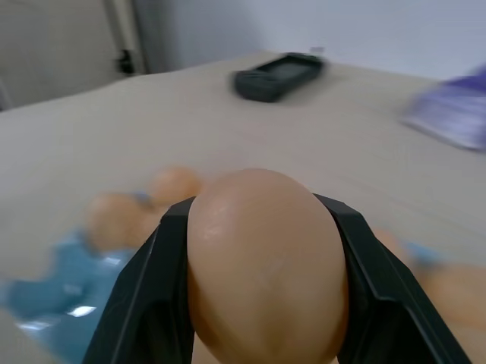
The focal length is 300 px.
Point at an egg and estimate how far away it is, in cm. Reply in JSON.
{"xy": [267, 280], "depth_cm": 5.8}
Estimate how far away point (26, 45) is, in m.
0.81
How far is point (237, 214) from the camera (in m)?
0.07
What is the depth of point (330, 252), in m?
0.06
